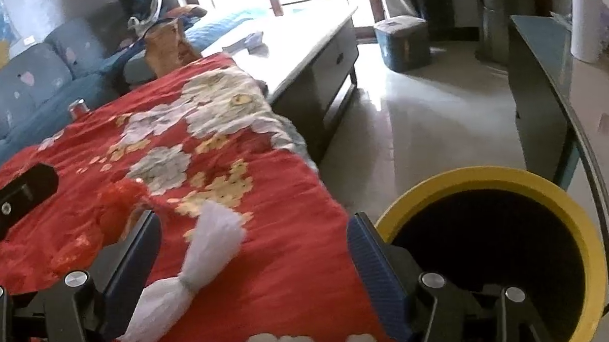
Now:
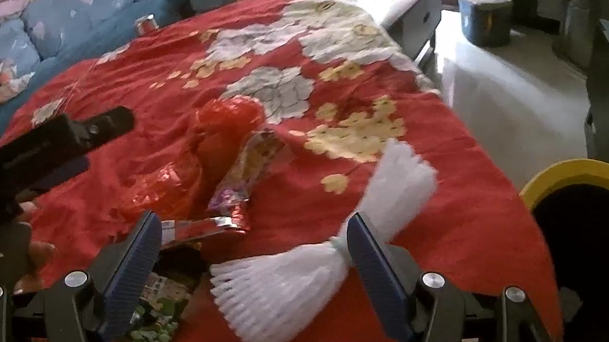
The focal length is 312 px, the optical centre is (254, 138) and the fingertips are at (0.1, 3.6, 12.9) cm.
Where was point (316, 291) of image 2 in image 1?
[164, 309]
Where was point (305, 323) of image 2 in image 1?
[161, 332]
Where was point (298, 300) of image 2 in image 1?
[152, 316]
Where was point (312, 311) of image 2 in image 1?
[164, 323]
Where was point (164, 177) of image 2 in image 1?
[79, 243]
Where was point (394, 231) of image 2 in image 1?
[218, 266]
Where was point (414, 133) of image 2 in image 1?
[258, 187]
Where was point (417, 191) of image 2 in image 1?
[219, 238]
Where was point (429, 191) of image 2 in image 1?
[231, 236]
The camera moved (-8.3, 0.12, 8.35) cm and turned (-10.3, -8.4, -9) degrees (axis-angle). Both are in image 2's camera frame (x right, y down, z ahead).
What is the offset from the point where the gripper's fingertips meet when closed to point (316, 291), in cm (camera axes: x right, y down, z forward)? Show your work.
In image 1: (164, 309)
Lens distortion: too large to triangulate
Depth ≈ 14.4 cm
Right of the camera ≈ 3.2 cm
Down from the camera ≈ 7.9 cm
From the fingertips = (right, down, depth) − fingertips = (3.2, 7.9, 14.4) − (0.1, 3.6, 12.9) = (3.1, 4.3, 1.5) cm
Between the fingers? no
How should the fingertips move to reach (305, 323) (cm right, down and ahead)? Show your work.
In image 1: (161, 332)
Lens distortion: too large to triangulate
Depth ≈ 13.8 cm
Right of the camera ≈ 2.6 cm
Down from the camera ≈ 9.5 cm
From the fingertips = (right, down, depth) − fingertips = (2.6, 9.5, 13.8) − (0.1, 3.6, 12.9) = (2.5, 5.9, 0.9) cm
Between the fingers? no
